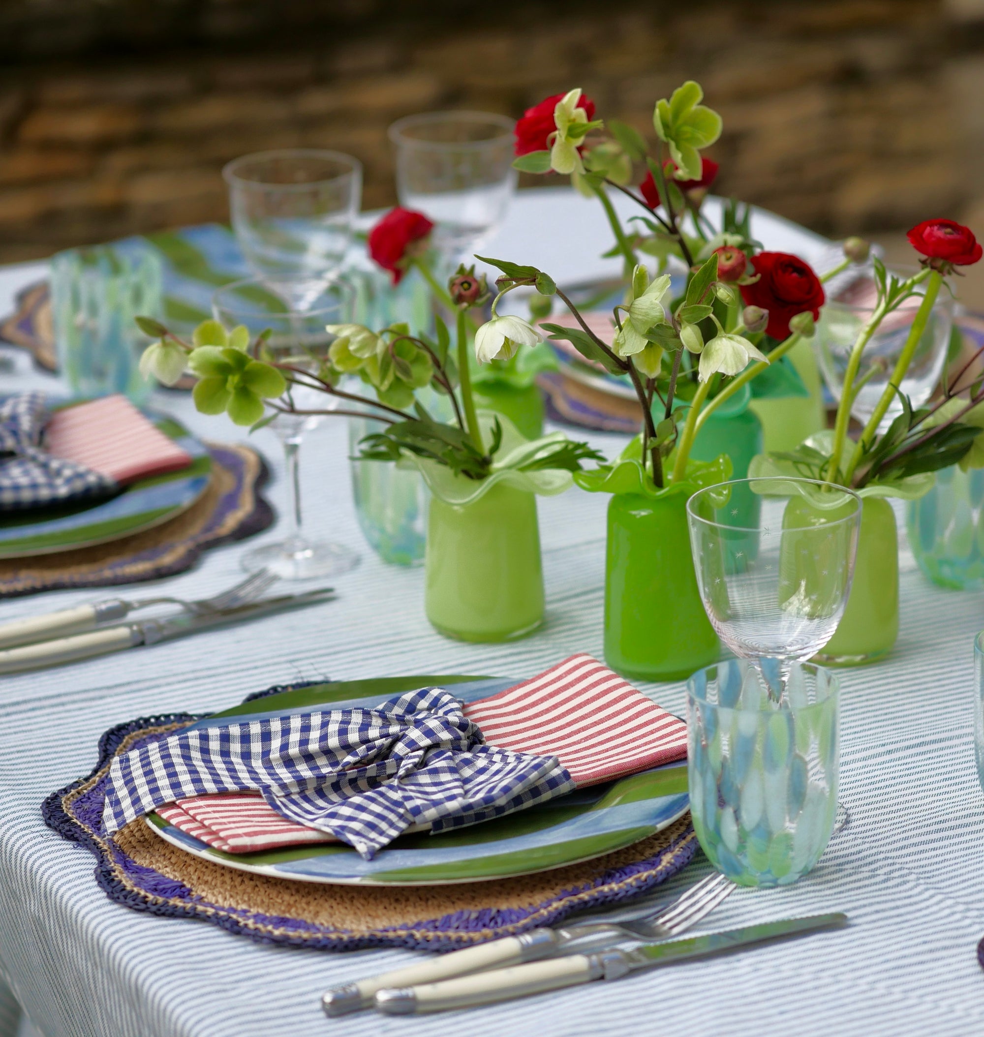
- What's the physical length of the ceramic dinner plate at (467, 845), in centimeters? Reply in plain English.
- My estimate is 26.1 cm.
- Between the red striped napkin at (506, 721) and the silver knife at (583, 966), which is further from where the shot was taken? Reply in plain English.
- Farther: the red striped napkin
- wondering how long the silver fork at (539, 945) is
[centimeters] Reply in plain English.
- About 19.9 cm.
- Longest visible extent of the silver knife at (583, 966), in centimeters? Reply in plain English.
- Roughly 22.1 cm at its longest.
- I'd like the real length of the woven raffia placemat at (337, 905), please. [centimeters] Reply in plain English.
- around 31.2 cm
